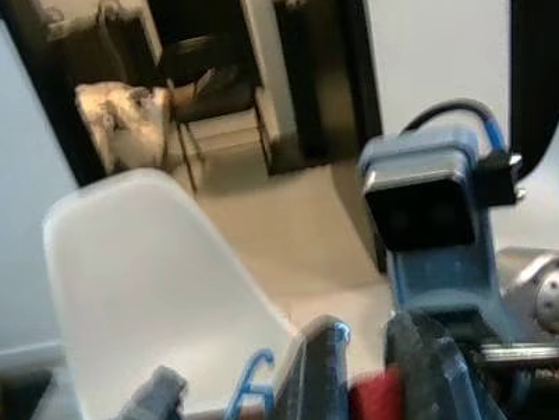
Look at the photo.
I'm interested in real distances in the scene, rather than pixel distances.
The direct distance between the spot at pixel <469, 409> and the spot at pixel <338, 352> works out to 24 mm.
Depth comparison of the spot at pixel <467, 374> and the spot at pixel <391, 243>: the farther is the spot at pixel <391, 243>.
The spot at pixel <425, 257> appears at a camera distance of 245 mm.
The image puts the spot at pixel <338, 352> at a depth of 89 mm.
The direct distance between the spot at pixel <89, 247> and the spot at pixel <425, 257> works out to 771 mm.
Between the spot at pixel <469, 409> and the spot at pixel <423, 295>, the one that lies farther from the camera is the spot at pixel <423, 295>.
